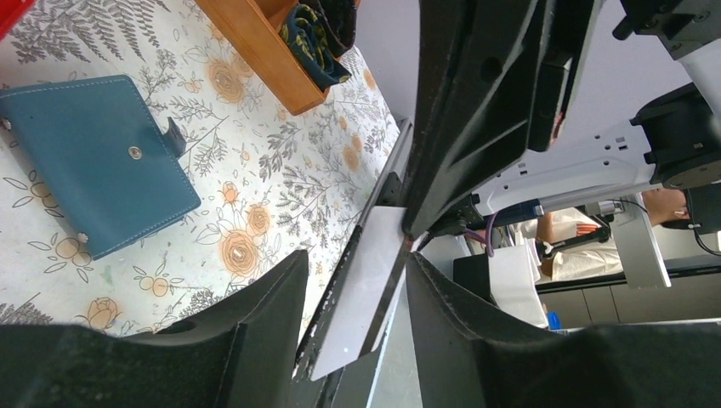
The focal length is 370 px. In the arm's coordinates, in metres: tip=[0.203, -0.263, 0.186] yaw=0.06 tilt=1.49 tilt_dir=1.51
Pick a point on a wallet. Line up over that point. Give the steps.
Wallet: pixel (81, 125)
Where the gripper would land: (129, 317)
Gap right in the picture ~ -0.074 m
Gap up in the picture ~ 0.097 m
Picture right, in the arm's axes = (cos(yaw), sin(yaw)) = (cos(0.06), sin(0.06)) = (0.998, 0.060)
Picture up, in the arm's axes = (-sin(yaw), cos(yaw)) = (-0.060, 0.998)
Move = gap right * picture right + gap up * picture up = -0.074 * (0.998, 0.060) + 0.097 * (-0.060, 0.998) = (-0.080, 0.092) m
New position = tip + move = (0.203, -0.263) + (-0.080, 0.092) = (0.123, -0.171) m
Length of the move = sqrt((-0.080)**2 + 0.092**2) = 0.122 m
Lined up to begin with (within 0.02 m)? 0.122 >= 0.02, so no
